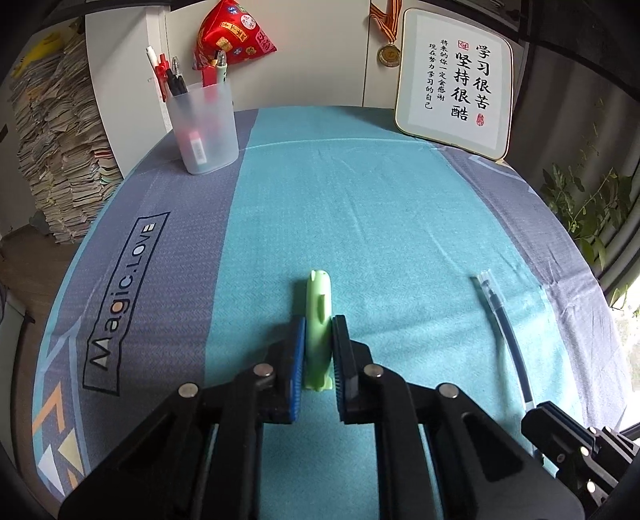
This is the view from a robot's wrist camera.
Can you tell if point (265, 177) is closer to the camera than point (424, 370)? No
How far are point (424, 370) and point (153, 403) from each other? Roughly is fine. 148 millimetres
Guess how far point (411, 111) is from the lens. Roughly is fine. 293 millimetres
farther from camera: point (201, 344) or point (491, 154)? Point (491, 154)
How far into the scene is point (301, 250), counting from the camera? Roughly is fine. 166 millimetres
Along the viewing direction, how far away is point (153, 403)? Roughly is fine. 93 millimetres
